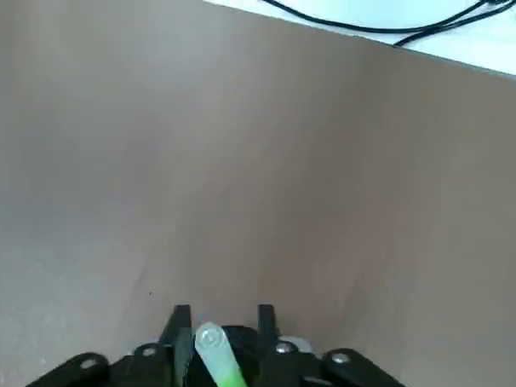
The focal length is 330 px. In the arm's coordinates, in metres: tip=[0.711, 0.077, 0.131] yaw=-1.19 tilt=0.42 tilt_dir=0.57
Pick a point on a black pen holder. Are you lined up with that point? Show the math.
Black pen holder: pixel (203, 385)
Where the gripper would land: (247, 314)
Offset right in the picture ≈ -0.032 m
Offset up in the picture ≈ -0.050 m
Picture right, in the arm's axes = (cos(yaw), sin(yaw)) = (cos(-1.19), sin(-1.19)) = (0.372, -0.928)
Picture up, in the arm's axes = (-sin(yaw), cos(yaw)) = (0.928, 0.372)
Move = offset right * picture right + offset up * picture up = -0.032 * (0.372, -0.928) + (-0.050) * (0.928, 0.372) = (-0.058, 0.011) m
Goal = tip + move = (0.711, 0.077) + (-0.058, 0.011) = (0.653, 0.088) m
Length of the move = sqrt((-0.058)^2 + 0.011^2) = 0.059 m
Lined up (within 0.02 m)? 0.059 >= 0.02, so no
